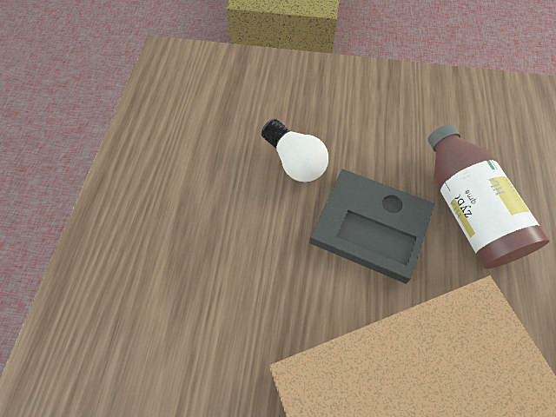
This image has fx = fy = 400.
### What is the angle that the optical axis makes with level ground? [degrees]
63 deg

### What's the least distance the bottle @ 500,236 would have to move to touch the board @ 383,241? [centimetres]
1cm

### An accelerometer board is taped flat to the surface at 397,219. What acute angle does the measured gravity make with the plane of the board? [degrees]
90 deg

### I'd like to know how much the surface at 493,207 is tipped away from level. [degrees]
25 deg

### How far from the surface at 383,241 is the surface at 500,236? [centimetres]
10cm

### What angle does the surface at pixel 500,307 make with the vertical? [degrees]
90 deg

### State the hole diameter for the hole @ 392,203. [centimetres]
2cm

